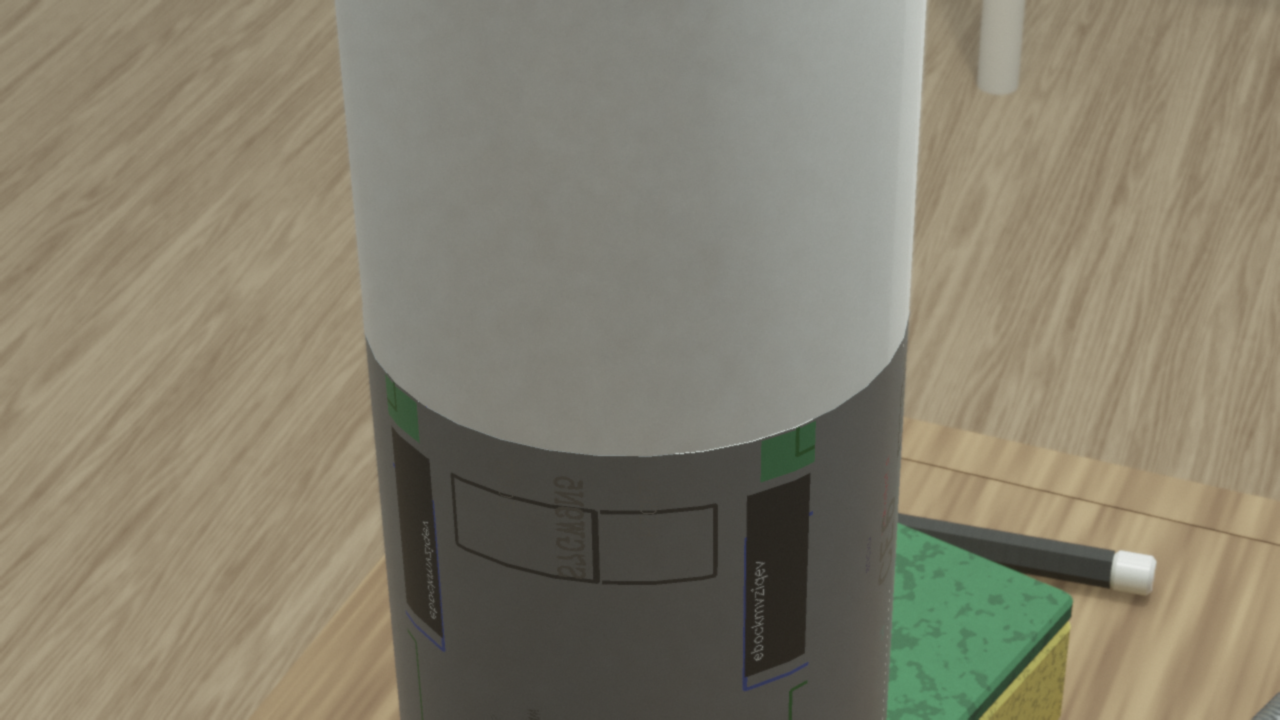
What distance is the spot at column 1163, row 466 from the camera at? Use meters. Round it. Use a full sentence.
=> Measured from the camera, the spot at column 1163, row 466 is 1.29 meters away.
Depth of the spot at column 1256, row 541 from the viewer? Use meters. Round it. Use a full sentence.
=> Measured from the camera, the spot at column 1256, row 541 is 0.59 meters away.
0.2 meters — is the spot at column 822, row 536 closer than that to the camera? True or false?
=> False
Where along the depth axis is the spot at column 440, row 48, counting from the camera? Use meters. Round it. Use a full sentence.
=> The distance between the camera and the spot at column 440, row 48 comes out to 0.33 meters.
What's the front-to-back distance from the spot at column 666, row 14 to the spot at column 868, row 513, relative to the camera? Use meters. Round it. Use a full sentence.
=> The extra depth of the spot at column 868, row 513 over the spot at column 666, row 14 is 0.07 meters.
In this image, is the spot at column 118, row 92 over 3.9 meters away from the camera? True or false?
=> False
